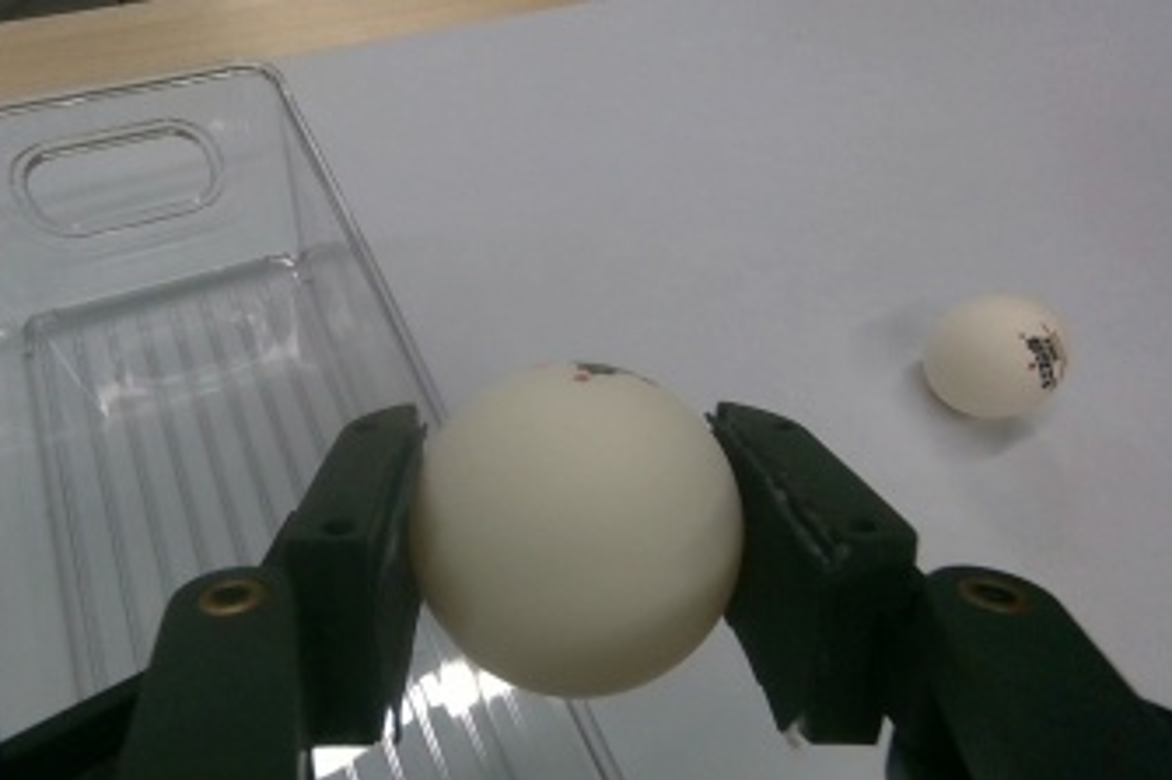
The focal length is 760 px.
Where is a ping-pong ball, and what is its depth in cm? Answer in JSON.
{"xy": [995, 358], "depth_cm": 22.8}
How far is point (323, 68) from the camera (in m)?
0.33
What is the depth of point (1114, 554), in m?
0.23
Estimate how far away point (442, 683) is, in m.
0.20
